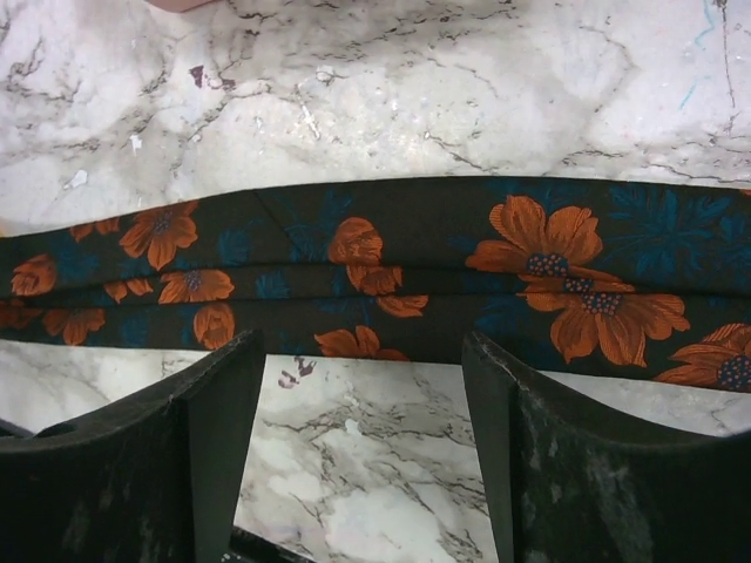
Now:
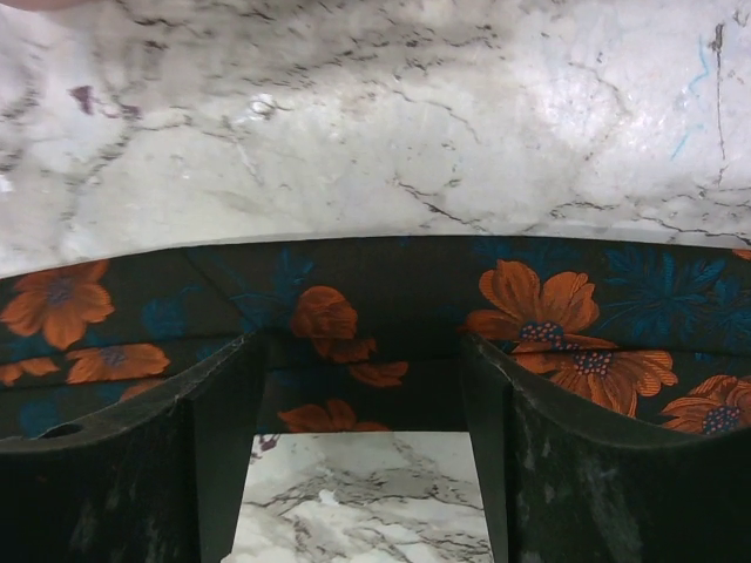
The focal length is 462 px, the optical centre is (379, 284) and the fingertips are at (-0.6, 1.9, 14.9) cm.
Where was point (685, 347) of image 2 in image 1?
[694, 287]
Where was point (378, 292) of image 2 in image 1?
[403, 226]
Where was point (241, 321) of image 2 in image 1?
[291, 249]
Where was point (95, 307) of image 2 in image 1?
[185, 235]
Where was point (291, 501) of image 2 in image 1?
[321, 428]
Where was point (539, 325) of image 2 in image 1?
[544, 257]
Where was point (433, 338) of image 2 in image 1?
[450, 271]
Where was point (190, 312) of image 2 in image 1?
[254, 241]
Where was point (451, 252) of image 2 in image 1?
[466, 190]
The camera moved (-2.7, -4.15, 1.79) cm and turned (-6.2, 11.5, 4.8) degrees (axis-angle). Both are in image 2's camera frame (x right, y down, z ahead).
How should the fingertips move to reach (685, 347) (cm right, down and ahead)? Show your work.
Match in image 1: (694, 287)
Lens distortion: small
Without the rotation = (694, 287) rotated by (6.2, -11.5, -4.8) degrees = (572, 219)
Parallax in y = 219 − 347 = -128 px
Pixels from centre = 219 − 284 = -65 px
Depth = (focal length × move down − pixels from centre × move ahead) ÷ parallax = (462 × (-4.15) − (-65) × 1.79) ÷ (-128) = (-1917.3 − (-116.35)) ÷ (-128) = -1800.95 ÷ (-128) = 14.1 cm
Right of the camera ≈ 9.5 cm
Down from the camera ≈ 2.0 cm
From the fingertips = (right, down, depth) − fingertips = (9.5, 2.0, 14.1) − (-0.6, 1.9, 14.9) = (10.1, 0.1, -0.8) cm
If I closed now, would that point be between the fingertips? no
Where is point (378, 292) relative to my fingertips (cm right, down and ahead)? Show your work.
Match in image 1: (403, 226)
Lens distortion: small
Without the rotation = (403, 226) rotated by (6.2, -11.5, -4.8) degrees = (302, 175)
Parallax in y = 175 − 292 = -117 px
Pixels from centre = 175 − 284 = -109 px
Depth = (focal length × move down − pixels from centre × move ahead) ÷ parallax = (462 × (-4.15) − (-109) × 1.79) ÷ (-117) = (-1917.3 − (-195.11)) ÷ (-117) = -1722.19 ÷ (-117) = 14.7 cm
Right of the camera = (x − centre x) × depth ÷ focal length = (378 − 379) × 14.7 ÷ 462 = 0.0 cm
Down from the camera = (y − centre y) × depth ÷ focal length = (292 − 284) × 14.7 ÷ 462 = 0.3 cm
From the fingertips = (right, down, depth) − fingertips = (0.0, 0.3, 14.7) − (-0.6, 1.9, 14.9) = (0.6, -1.6, -0.2) cm
If I closed now, would that point be between the fingertips? maybe
